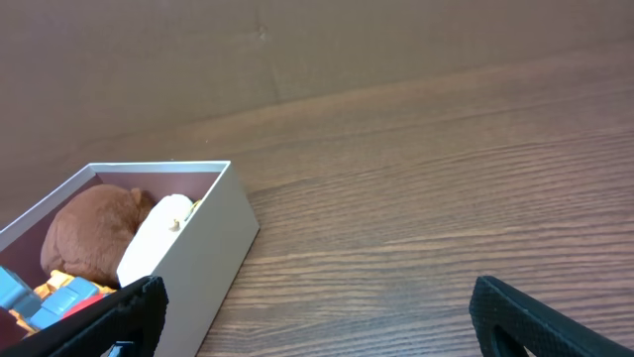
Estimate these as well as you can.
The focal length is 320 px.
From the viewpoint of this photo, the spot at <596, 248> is 26.0 centimeters away.
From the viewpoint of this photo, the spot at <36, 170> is 62.0 centimeters away.
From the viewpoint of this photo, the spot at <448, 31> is 54.4 centimeters away.
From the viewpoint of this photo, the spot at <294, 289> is 29.0 centimeters away.
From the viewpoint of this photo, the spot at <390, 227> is 32.4 centimeters away.
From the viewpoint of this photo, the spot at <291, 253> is 32.3 centimeters away.
